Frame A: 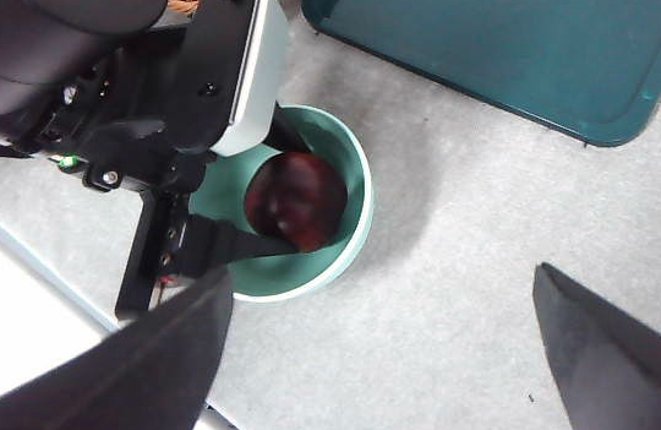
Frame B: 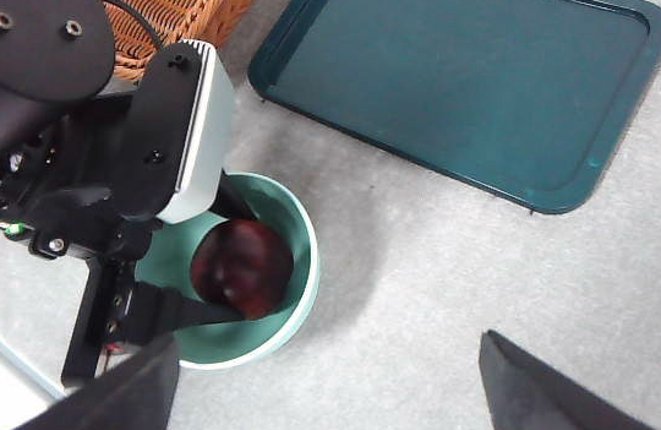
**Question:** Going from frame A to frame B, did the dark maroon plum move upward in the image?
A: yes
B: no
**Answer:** B: no

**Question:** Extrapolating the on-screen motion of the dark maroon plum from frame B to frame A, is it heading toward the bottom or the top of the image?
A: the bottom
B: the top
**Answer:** B: the top

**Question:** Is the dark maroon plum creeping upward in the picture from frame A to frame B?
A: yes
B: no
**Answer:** B: no

